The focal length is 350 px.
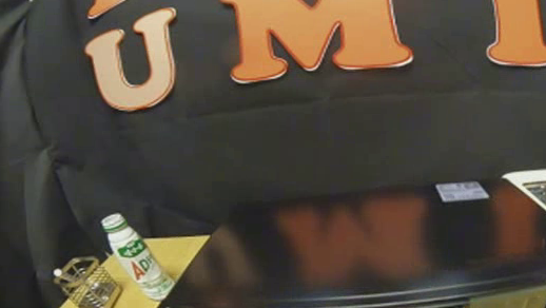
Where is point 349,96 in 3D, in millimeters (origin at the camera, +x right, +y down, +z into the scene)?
(158, -144, 723)

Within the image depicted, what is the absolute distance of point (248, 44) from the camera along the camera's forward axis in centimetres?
74.0

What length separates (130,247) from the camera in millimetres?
541

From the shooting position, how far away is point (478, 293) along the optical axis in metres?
0.187

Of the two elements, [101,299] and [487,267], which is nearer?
[487,267]

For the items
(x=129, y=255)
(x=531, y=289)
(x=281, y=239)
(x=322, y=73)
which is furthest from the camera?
(x=322, y=73)

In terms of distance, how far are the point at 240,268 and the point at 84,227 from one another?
3.516 ft

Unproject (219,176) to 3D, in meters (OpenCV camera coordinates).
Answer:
(-0.139, 0.063, 0.887)

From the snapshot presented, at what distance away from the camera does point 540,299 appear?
0.568ft

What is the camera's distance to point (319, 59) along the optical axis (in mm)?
710

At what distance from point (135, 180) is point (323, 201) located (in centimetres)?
73.4

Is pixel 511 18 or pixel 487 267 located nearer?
pixel 487 267

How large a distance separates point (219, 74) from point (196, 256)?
55.9 centimetres

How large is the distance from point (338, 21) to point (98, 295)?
79.4 centimetres

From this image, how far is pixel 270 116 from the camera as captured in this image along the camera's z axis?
790 mm

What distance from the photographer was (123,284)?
2.194 ft

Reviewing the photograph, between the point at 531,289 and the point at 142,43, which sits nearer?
the point at 531,289

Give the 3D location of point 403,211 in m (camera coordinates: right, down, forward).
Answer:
(0.137, 0.069, 0.340)

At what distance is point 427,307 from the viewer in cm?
19.1

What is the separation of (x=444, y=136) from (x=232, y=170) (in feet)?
1.695

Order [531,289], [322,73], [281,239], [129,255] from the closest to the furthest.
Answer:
[531,289], [281,239], [129,255], [322,73]

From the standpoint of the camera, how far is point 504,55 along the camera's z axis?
59.2 cm

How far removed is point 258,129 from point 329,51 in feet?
0.847
